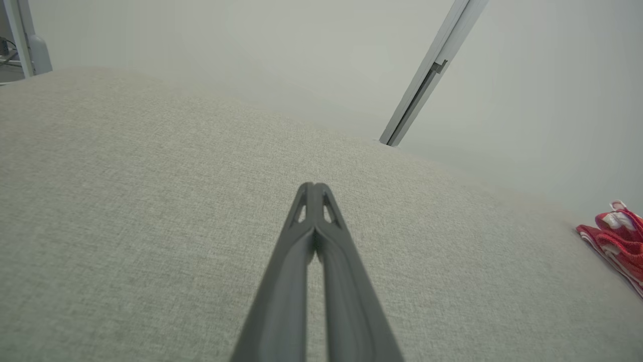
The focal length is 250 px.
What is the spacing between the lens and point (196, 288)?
15.2 centimetres

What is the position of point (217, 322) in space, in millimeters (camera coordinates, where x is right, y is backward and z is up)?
(-62, -143, -88)

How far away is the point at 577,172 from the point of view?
2.545ft

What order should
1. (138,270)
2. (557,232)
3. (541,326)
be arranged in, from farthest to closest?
(557,232), (541,326), (138,270)

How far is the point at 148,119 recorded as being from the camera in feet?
0.888

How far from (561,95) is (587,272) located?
0.561 meters

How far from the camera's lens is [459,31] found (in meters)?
0.568

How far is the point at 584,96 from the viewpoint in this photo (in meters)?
0.634

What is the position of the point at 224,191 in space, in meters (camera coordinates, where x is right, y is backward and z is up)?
(-0.086, -0.217, -0.016)

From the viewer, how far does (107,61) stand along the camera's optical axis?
0.623 meters

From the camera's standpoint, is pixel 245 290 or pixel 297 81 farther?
pixel 297 81

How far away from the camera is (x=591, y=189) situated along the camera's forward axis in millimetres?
815

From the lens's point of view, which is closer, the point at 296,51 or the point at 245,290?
the point at 245,290

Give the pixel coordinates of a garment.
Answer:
(618, 237)

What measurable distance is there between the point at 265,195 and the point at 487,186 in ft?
1.290

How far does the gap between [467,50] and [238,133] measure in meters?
0.600

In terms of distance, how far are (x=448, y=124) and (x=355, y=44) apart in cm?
35.0

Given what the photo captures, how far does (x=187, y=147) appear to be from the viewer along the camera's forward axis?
250 millimetres
